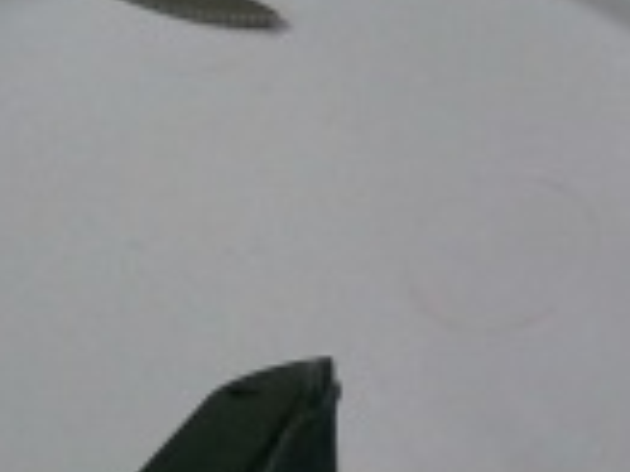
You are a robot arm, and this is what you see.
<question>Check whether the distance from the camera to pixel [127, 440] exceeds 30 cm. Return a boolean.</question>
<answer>False</answer>
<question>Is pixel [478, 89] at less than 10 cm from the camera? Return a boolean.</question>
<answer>False</answer>
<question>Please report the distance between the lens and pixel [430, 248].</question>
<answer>21.1 cm.</answer>
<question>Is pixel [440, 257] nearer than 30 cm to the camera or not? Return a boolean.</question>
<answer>True</answer>
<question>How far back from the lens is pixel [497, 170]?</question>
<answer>21.9 cm.</answer>
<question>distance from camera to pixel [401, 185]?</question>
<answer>22.6 cm.</answer>
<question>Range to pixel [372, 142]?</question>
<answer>23.8 cm.</answer>
